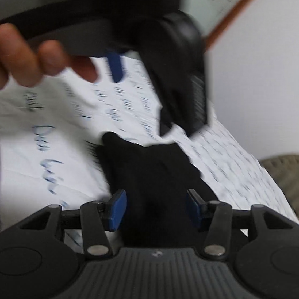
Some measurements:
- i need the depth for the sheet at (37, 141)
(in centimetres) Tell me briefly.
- 17.6 centimetres.
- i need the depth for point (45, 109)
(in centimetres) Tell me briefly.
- 21.2 centimetres.
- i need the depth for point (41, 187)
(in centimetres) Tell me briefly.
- 14.8 centimetres.
